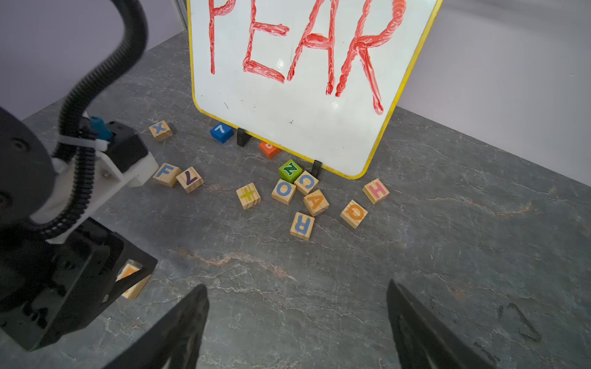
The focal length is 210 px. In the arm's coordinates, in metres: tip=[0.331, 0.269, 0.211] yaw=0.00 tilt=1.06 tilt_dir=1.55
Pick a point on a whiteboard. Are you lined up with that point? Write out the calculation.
Whiteboard: pixel (325, 121)
Where the gripper would land, going straight down: (292, 319)
Gap right in the image ≈ 0.045 m
Gap up in the image ≈ 0.238 m
Image right, in the arm's axes = (cos(yaw), sin(yaw)) = (cos(0.00), sin(0.00)) = (1.000, 0.000)
Image up, in the arm's axes = (-sin(yaw), cos(yaw)) = (0.000, 1.000)
Move = gap right × image right + gap up × image up = 0.045 × (1.000, 0.000) + 0.238 × (0.000, 1.000) = (0.045, 0.238) m
New position = tip + move = (0.331, 0.269) + (0.045, 0.238) = (0.376, 0.507) m
Length of the move = √(0.045² + 0.238²) = 0.242 m
Lined up (within 0.02 m)? 0.242 ≥ 0.02, so no
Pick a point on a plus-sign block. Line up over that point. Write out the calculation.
Plus-sign block: pixel (247, 192)
Where the gripper would land, going straight down: (292, 319)
Gap right in the image ≈ -0.074 m
Gap up in the image ≈ 0.157 m
Image right, in the arm's axes = (cos(yaw), sin(yaw)) = (cos(0.00), sin(0.00)) = (1.000, 0.000)
Image up, in the arm's axes = (-sin(yaw), cos(yaw)) = (0.000, 1.000)
Move = gap right × image right + gap up × image up = -0.074 × (1.000, 0.000) + 0.157 × (0.000, 1.000) = (-0.074, 0.157) m
New position = tip + move = (0.331, 0.269) + (-0.074, 0.157) = (0.257, 0.426) m
Length of the move = √((-0.074)² + 0.157²) = 0.174 m
Already lined up (within 0.02 m)? 0.174 ≥ 0.02, so no
